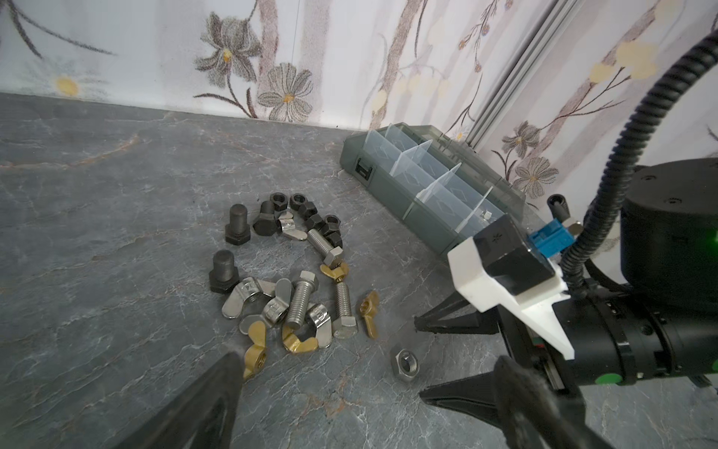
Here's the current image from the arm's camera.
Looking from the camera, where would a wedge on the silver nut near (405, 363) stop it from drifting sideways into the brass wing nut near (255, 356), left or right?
Left.
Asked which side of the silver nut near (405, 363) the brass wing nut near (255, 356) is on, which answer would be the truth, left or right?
Left.
